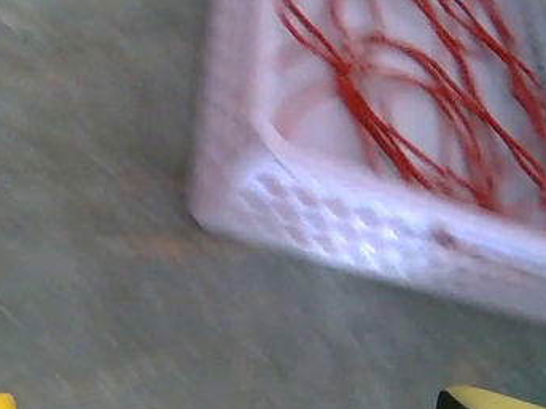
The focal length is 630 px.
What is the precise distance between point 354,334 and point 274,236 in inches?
2.41

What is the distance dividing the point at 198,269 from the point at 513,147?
23.4 centimetres

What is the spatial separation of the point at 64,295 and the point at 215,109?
0.340 ft

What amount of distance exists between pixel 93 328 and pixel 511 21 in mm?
388

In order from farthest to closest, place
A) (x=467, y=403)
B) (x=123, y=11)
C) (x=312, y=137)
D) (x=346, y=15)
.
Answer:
(x=346, y=15) → (x=312, y=137) → (x=123, y=11) → (x=467, y=403)

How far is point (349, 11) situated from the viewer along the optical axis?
15.57 inches

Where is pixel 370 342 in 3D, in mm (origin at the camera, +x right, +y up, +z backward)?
(44, -64, -298)

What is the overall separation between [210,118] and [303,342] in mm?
108

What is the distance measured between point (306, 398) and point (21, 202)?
0.14 meters

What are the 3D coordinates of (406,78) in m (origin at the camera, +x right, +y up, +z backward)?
(0.081, 0.077, -0.391)

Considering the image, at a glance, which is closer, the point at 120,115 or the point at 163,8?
the point at 120,115

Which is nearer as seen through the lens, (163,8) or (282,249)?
(282,249)

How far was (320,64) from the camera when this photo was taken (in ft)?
1.18

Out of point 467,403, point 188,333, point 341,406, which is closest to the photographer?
point 467,403

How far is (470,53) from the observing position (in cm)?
44.1

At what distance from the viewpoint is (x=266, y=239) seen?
0.28 meters

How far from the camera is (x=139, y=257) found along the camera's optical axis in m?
0.26

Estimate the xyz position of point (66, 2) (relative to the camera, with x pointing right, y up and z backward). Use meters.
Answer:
(-0.100, 0.098, -0.293)

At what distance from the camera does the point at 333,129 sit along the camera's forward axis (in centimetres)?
34.0

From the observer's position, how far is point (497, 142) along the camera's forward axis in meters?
0.41

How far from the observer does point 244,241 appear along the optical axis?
0.937ft

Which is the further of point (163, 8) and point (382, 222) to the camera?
point (163, 8)

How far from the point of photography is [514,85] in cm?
43.8
